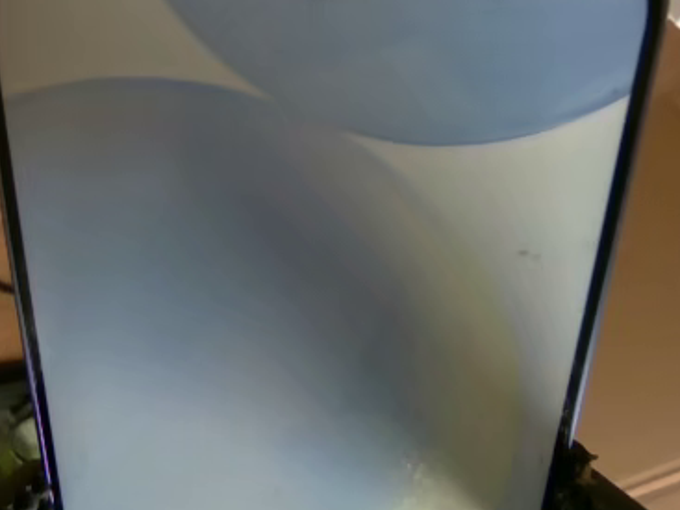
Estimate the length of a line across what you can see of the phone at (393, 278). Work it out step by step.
Real span ≈ 7.7 cm
Endpoints: (15, 278), (604, 278)
Apparent span = 604 - 15 = 589 px
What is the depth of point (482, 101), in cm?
7.1
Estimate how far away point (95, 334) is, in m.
0.080
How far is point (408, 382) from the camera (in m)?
0.082
